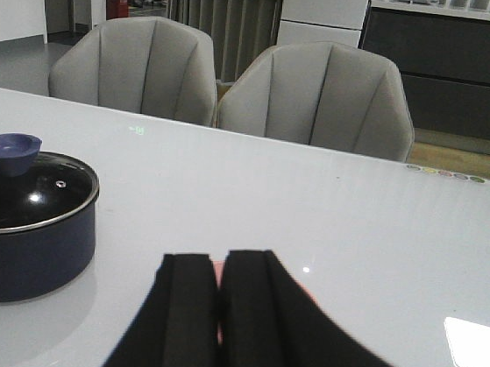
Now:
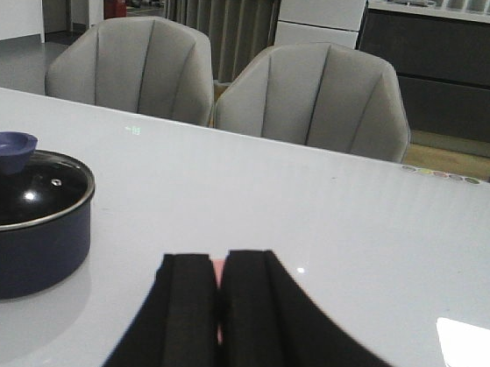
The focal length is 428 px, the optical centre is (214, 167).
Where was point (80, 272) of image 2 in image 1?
[85, 274]
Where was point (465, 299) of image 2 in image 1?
[471, 299]
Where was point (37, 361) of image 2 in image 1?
[43, 363]
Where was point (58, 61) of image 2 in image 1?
[61, 62]
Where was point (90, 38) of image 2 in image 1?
[93, 39]
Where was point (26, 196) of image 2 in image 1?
[31, 198]
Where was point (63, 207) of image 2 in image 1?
[68, 208]
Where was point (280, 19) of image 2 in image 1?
[283, 18]
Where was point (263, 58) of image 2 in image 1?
[266, 57]
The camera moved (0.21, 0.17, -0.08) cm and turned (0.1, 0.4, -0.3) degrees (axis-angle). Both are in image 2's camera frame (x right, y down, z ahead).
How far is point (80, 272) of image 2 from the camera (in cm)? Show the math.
Same point in image 1: (85, 274)
Lens distortion: small
Corrected for the turn = (85, 274) rotated by (-0.1, -0.4, 0.3) degrees = (81, 274)
Parallax in y = 274 - 272 = 2 px, too small to triangulate
Depth by eye: about 47.8 cm
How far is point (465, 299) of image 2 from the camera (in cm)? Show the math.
Same point in image 1: (471, 299)
Lens distortion: small
Corrected for the turn = (471, 299) rotated by (-0.1, -0.4, 0.3) degrees = (466, 301)
Parallax in y = 301 - 299 = 2 px, too small to triangulate
Depth by eye: about 50.4 cm
